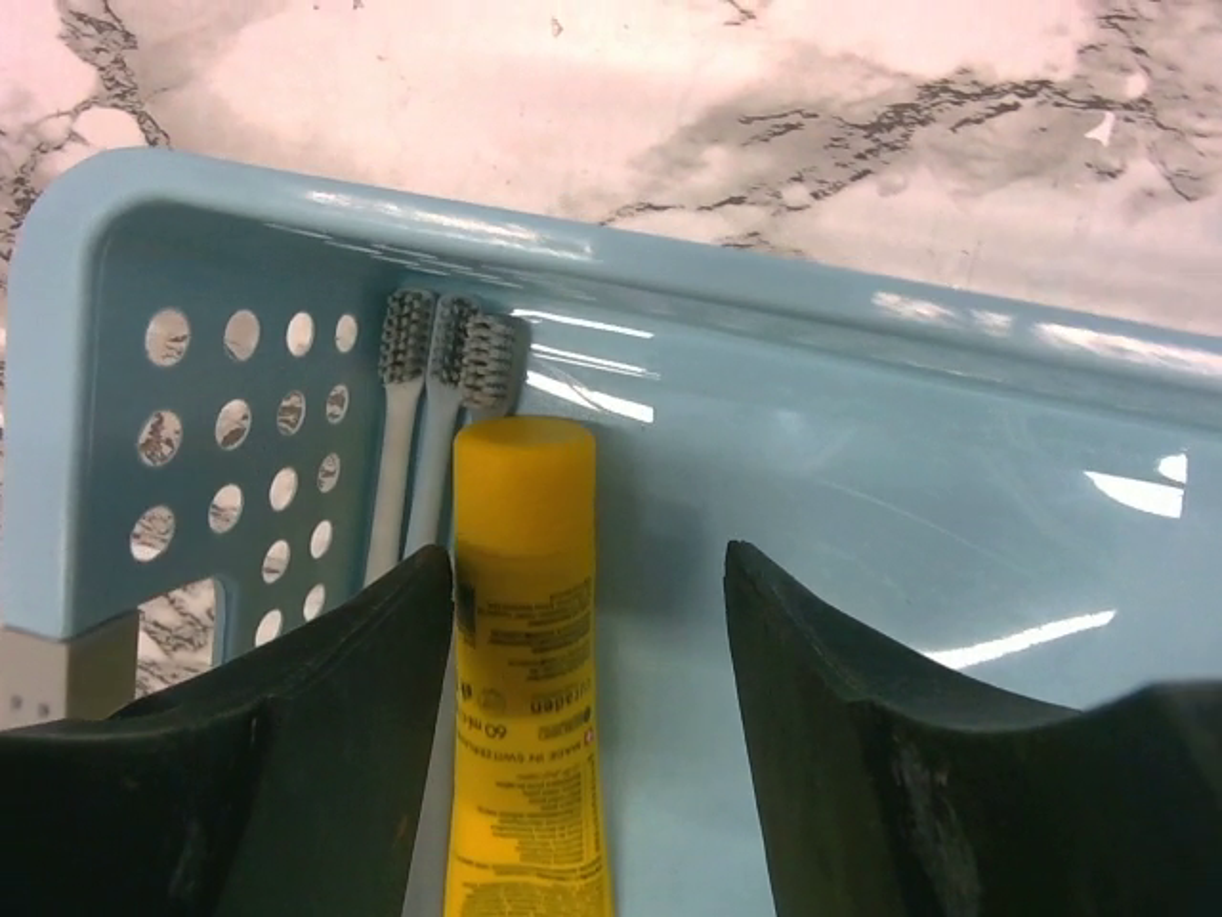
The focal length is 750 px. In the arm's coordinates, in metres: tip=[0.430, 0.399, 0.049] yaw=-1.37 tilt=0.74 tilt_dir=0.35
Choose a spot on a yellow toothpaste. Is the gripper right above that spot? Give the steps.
Yellow toothpaste: at (526, 669)
Spot straight below the gripper: (587, 562)
Error right in the picture ≈ -0.012 m
Error up in the picture ≈ -0.021 m
Picture right, in the arm's axes = (cos(yaw), sin(yaw)) = (cos(-1.37), sin(-1.37)) = (0.199, -0.980)
Picture up, in the arm's axes = (-sin(yaw), cos(yaw)) = (0.980, 0.199)
Move = error right · picture right + error up · picture up = -0.012 · (0.199, -0.980) + (-0.021) · (0.980, 0.199) = (-0.023, 0.008) m
Goal = tip + move = (0.430, 0.399) + (-0.023, 0.008) = (0.407, 0.407) m
Distance to move = √((-0.023)² + 0.008²) = 0.024 m
Lined up (within 0.02 m)? 0.024 ≥ 0.02, so no
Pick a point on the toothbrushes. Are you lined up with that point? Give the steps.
Toothbrushes: at (436, 363)
Spot straight below the gripper: (587, 562)
Error right in the picture ≈ -0.034 m
Error up in the picture ≈ 0.040 m
Picture right, in the arm's axes = (cos(yaw), sin(yaw)) = (cos(-1.37), sin(-1.37)) = (0.199, -0.980)
Picture up, in the arm's axes = (-sin(yaw), cos(yaw)) = (0.980, 0.199)
Move = error right · picture right + error up · picture up = -0.034 · (0.199, -0.980) + 0.040 · (0.980, 0.199) = (0.032, 0.041) m
Goal = tip + move = (0.430, 0.399) + (0.032, 0.041) = (0.462, 0.440) m
Distance to move = √(0.032² + 0.041²) = 0.052 m
Lined up (within 0.02 m)? 0.052 ≥ 0.02, so no
